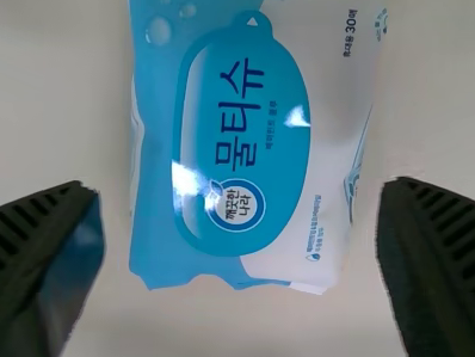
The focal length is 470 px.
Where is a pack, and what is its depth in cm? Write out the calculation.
Location: (332, 147)
Opposite edges: (134, 88), (374, 96)
Size in pixels = √((374 - 134)² + (96 - 88)²) = 240 px
Actual size ≈ 7.7 cm
Depth = focal length · actual size / size in pixels = 470 · 7.7 / 240 = 15.1 cm
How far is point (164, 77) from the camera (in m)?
0.142
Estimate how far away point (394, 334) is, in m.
0.232
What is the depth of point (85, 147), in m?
0.199
